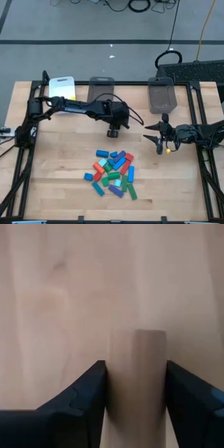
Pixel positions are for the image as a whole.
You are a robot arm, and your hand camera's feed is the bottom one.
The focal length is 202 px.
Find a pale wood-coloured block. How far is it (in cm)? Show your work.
Position in the image: (137, 379)
Endpoints: (109, 388), (163, 389)
Span in the image = sqrt((163 - 109)^2 + (389 - 388)^2) = 54 px
True span ≈ 2.4 cm
Distance from the camera = focal length * true span / span in the image = 202 * 2.4 / 54 = 9.0 cm
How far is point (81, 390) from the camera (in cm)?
7.2
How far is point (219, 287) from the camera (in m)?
0.121
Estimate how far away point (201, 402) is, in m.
0.064
